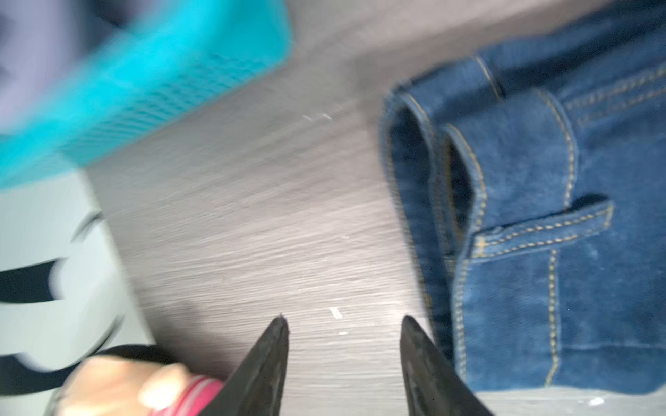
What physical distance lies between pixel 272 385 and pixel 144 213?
240 mm

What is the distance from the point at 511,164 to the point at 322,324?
0.177 meters

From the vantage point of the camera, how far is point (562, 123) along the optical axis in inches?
3.15

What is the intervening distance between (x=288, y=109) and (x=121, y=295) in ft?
0.989

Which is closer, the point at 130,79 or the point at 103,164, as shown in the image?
the point at 130,79

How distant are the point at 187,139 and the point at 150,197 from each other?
0.077m

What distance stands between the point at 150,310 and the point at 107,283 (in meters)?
0.076

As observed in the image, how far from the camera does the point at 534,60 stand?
0.377ft

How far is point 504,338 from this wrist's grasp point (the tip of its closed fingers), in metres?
0.081

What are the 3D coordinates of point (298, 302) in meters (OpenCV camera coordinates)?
(-0.037, 0.083, 0.201)

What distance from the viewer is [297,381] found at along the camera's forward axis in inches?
8.62

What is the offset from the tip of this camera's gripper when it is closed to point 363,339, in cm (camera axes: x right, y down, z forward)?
(1.9, 5.5, 9.5)

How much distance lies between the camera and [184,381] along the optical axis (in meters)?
0.211

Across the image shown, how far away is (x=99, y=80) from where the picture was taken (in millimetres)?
75

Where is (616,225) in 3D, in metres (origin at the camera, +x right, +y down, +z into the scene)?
(0.123, 0.011, 0.104)

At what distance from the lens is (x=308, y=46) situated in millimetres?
157

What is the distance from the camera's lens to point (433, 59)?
13.8 centimetres

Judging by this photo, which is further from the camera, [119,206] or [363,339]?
[119,206]

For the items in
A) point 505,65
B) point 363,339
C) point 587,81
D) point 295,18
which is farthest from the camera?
point 363,339

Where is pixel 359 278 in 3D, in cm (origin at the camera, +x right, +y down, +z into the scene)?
(1.5, 5.7, 17.9)

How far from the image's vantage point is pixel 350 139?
16.1 centimetres

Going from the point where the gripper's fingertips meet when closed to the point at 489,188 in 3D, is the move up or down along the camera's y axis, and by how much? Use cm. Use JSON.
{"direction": "up", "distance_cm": 5.4}

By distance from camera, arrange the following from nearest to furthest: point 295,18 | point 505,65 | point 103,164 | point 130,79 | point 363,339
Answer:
point 130,79, point 505,65, point 295,18, point 363,339, point 103,164

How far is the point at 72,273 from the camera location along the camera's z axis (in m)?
0.282

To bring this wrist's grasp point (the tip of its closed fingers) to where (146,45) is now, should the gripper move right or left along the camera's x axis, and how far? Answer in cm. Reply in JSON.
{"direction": "left", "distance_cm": 5.6}

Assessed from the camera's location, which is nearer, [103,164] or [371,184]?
[371,184]
